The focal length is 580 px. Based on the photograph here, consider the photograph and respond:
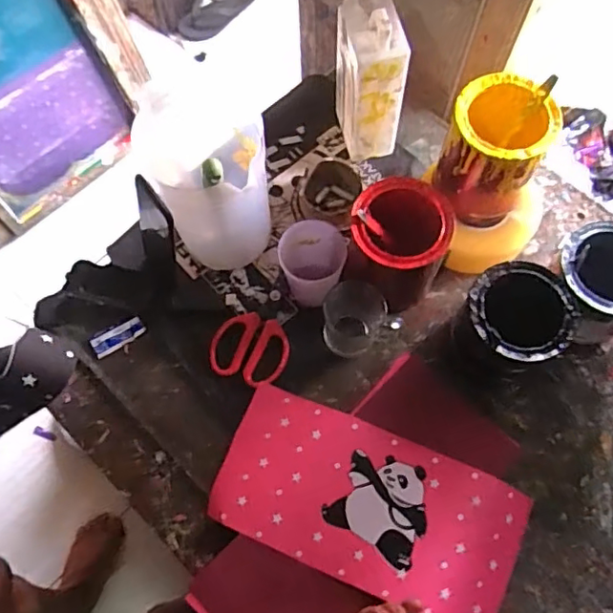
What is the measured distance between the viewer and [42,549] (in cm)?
123.1

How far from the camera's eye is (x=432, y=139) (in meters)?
0.843

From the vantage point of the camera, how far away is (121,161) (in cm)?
156.5

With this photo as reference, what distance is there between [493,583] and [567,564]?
0.091 meters

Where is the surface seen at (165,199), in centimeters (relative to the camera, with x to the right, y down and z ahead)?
(-14.4, -10.9, 59.5)

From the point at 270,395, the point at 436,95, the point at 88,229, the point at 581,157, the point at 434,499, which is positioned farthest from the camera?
the point at 88,229

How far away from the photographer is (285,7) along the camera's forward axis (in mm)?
1767

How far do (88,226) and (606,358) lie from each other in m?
1.331

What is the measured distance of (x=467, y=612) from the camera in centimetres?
59.9

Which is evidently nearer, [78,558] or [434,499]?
[434,499]

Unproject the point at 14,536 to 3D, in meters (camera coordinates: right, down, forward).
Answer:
(-0.626, 0.493, 1.253)

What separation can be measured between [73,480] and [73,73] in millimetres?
953

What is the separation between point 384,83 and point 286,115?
0.213 m

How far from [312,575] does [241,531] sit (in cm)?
8.8

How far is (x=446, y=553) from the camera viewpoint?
0.606 m

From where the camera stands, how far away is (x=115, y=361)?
0.725 metres

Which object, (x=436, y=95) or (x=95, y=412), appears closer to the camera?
(x=95, y=412)

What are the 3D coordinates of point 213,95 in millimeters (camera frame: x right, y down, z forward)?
(-286, -648, 1796)

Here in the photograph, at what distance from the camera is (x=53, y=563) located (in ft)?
3.979

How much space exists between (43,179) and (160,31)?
0.602 metres

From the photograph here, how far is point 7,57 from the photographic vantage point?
128.9 centimetres

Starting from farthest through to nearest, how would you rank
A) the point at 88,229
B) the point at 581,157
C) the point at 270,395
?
the point at 88,229, the point at 581,157, the point at 270,395

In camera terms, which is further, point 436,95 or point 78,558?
point 78,558
